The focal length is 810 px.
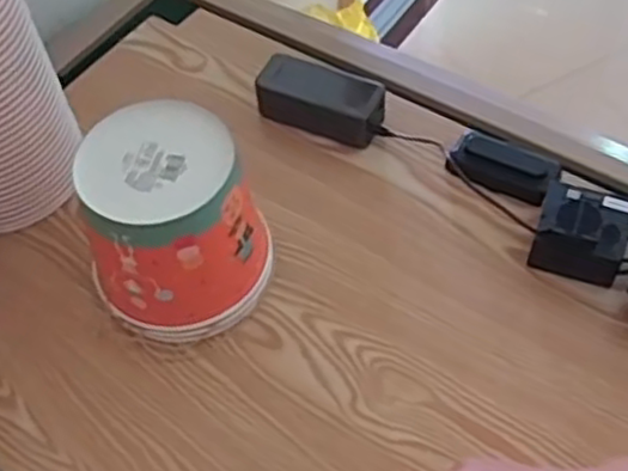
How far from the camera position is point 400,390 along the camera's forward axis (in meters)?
0.682

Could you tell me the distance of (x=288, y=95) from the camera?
0.825 metres

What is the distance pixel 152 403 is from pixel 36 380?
108 mm

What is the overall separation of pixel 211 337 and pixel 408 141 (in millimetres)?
288

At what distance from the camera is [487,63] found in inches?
91.86

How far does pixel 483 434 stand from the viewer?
65.5 cm

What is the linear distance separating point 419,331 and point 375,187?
0.167 m

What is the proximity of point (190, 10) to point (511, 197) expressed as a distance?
0.463 meters

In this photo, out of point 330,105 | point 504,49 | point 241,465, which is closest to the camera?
point 241,465

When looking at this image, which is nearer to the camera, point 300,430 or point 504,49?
point 300,430

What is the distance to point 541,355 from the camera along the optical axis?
69.5cm

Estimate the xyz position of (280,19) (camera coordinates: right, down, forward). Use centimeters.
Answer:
(-4.0, -26.0, 97.5)

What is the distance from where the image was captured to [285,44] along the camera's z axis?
36.42 inches

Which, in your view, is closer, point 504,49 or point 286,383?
point 286,383

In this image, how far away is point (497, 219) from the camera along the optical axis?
0.773 metres

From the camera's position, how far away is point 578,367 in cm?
68.4

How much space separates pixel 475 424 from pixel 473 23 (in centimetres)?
179.1

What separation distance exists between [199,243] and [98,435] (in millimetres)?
185

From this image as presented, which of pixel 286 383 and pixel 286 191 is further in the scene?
pixel 286 191

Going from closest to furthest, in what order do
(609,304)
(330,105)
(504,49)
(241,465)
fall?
(241,465) → (609,304) → (330,105) → (504,49)

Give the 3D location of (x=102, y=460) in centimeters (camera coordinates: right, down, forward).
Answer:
(-17.2, 18.4, 65.4)

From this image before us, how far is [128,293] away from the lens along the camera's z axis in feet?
2.202

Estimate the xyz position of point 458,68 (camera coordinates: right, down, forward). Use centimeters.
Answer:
(41.2, -47.6, 231.9)
